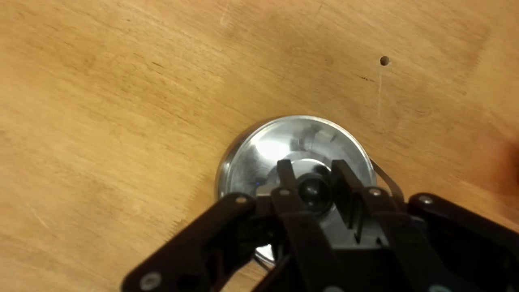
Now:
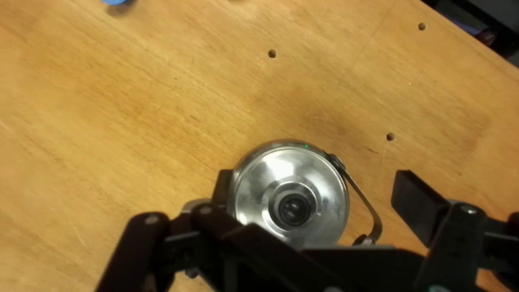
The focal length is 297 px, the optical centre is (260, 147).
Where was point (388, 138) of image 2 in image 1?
[382, 63]
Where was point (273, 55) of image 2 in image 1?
out of view
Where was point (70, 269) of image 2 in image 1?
[35, 258]
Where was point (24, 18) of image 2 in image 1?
out of view
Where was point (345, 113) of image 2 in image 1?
[331, 40]
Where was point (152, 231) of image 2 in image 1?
on the gripper
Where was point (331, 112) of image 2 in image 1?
[315, 40]
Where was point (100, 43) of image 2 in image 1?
out of view
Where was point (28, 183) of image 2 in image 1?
out of view
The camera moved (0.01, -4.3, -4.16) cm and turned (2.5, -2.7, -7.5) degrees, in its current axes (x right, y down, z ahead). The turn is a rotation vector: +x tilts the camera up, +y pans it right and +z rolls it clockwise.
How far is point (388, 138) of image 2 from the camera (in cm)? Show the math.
In image 1: (382, 63)
Lens distortion: small
Without the rotation = (382, 63) rotated by (-2.5, 2.7, 7.5) degrees = (407, 93)
Shift in y = 93 - 138 = -45 px
Pixels from centre = 93 - 147 = -54 px
Depth = (focal length · move down - pixels from centre · move ahead) / shift = (297 · (-4.3) - (-54) · (-4.16)) / (-45) = (-1277.1 - 224.64) / (-45) = -1501.74 / (-45) = 33.4 cm
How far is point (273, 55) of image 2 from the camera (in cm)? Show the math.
In image 1: out of view, so can't triangulate
Depth ≈ 33.1 cm
